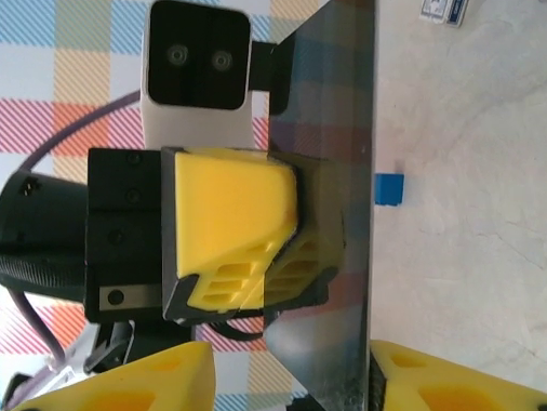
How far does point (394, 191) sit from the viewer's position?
1.835ft

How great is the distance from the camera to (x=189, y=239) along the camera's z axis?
0.109 m

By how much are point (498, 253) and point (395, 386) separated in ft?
1.155

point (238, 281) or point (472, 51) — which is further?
point (472, 51)

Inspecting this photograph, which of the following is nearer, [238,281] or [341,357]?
[341,357]

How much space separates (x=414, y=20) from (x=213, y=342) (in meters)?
0.623

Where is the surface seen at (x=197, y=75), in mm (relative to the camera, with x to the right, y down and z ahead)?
(-31, -54, 174)

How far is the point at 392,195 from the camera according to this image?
559mm

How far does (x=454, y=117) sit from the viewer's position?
44.6cm

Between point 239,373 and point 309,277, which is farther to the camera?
point 239,373

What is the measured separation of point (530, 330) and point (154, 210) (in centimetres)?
31.4

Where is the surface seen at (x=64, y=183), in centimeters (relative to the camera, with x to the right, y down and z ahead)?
(-11.6, -1.2, 23.5)

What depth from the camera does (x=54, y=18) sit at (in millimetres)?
680

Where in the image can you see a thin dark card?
(337, 135)

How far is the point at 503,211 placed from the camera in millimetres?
367

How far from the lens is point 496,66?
38.2cm

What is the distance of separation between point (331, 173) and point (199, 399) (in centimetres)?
5.1

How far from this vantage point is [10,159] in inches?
27.38
